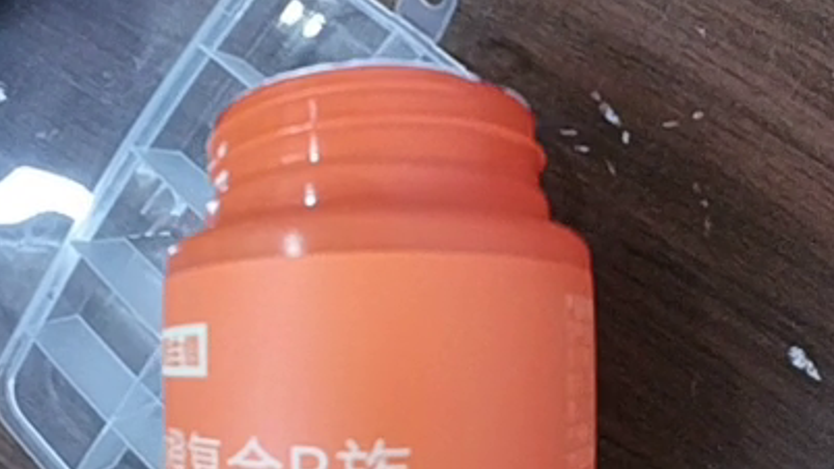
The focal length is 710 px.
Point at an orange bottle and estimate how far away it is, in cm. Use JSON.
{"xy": [382, 330], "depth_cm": 6.1}
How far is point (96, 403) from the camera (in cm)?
16.8
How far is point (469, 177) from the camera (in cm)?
6.8
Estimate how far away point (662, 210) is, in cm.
12.4
